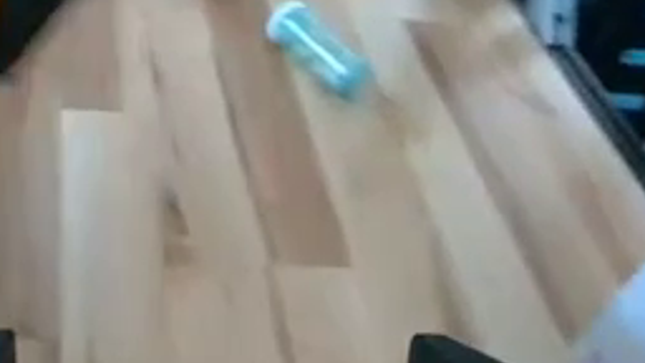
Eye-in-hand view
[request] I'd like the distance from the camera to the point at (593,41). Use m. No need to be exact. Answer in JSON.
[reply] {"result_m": 0.72}
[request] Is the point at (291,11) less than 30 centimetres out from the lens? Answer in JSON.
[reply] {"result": false}
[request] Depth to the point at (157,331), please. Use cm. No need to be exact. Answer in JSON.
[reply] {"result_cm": 32}
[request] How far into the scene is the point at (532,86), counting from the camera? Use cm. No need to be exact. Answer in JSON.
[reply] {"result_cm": 54}
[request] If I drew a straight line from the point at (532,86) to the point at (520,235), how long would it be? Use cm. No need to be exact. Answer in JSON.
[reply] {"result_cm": 14}
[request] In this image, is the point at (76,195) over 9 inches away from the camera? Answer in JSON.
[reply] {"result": true}
